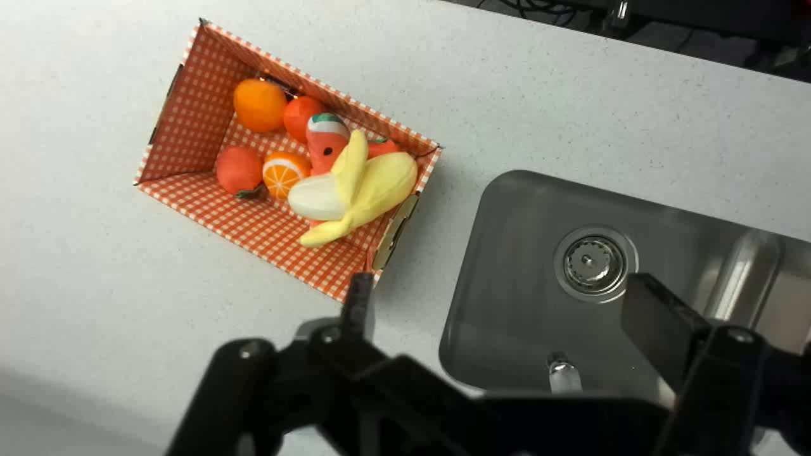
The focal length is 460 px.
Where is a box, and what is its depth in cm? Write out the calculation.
Location: (198, 128)
Endpoints: (165, 101), (401, 229)
Apparent span = sqrt((401 - 165)^2 + (229 - 101)^2) = 268 px
Actual span: about 26.1 cm
Distance = focal length * actual span / apparent span = 460 * 26.1 / 268 = 44.8 cm
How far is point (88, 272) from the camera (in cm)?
59.9
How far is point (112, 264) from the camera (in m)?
0.593
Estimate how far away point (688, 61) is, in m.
0.473
